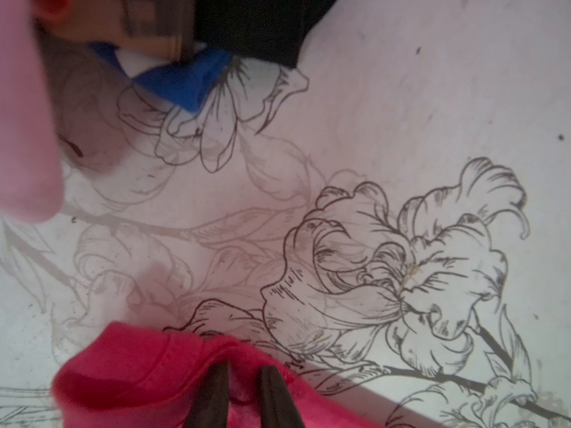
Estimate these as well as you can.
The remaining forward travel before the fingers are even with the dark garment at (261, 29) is 2.0 centimetres.
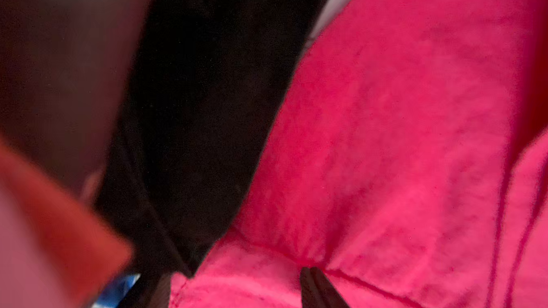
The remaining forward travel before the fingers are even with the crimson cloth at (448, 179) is 1.7 centimetres.
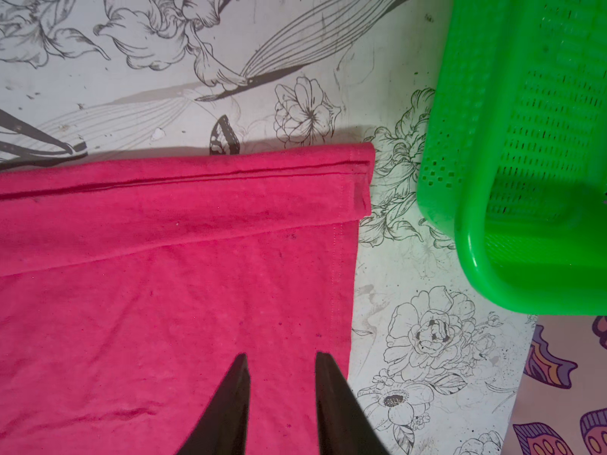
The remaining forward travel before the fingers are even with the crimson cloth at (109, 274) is 10.4 centimetres.
